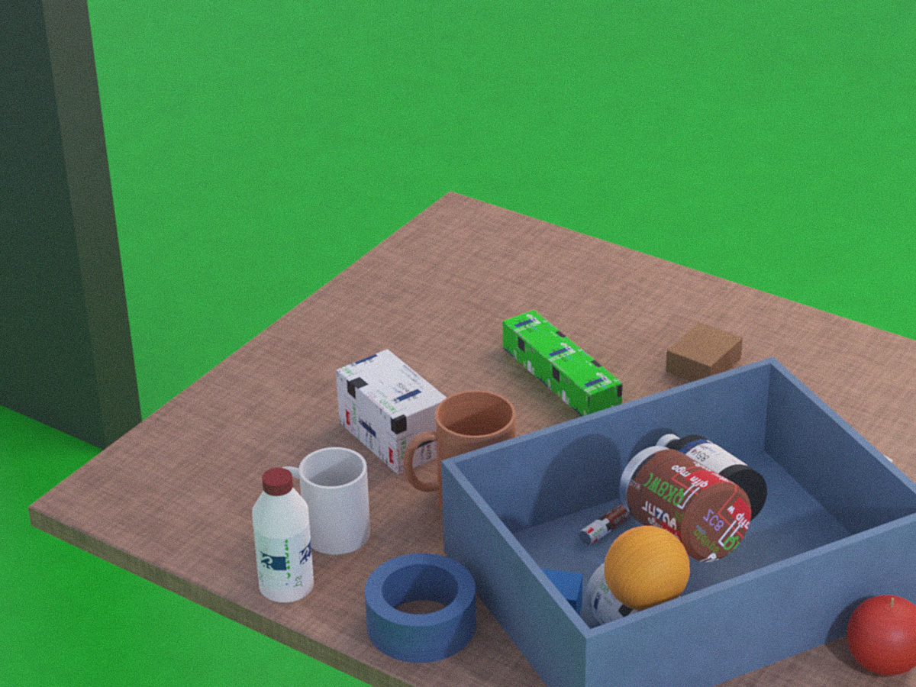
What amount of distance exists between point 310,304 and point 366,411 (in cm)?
31.7

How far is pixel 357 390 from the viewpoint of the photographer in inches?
89.43

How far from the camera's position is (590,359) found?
236.7cm

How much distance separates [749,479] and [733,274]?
2.082m

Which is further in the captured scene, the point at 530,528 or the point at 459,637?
the point at 530,528

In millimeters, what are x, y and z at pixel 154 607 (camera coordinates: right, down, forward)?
(-487, 425, 3294)

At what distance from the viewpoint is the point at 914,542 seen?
2003 millimetres

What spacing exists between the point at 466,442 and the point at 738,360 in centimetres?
44.8

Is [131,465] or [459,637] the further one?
[131,465]

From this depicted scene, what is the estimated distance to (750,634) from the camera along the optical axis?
6.433ft

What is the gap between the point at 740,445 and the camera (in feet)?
7.407

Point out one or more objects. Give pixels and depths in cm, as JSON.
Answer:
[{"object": "box", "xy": [703, 353], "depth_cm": 238.9}]

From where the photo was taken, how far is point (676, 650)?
6.309 feet

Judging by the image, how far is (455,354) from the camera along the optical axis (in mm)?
2452

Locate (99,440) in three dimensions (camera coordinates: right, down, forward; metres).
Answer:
(-0.635, 0.172, 3.634)

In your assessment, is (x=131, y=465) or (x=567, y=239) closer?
(x=131, y=465)

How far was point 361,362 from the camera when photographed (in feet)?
7.582

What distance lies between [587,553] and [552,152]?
2472 millimetres
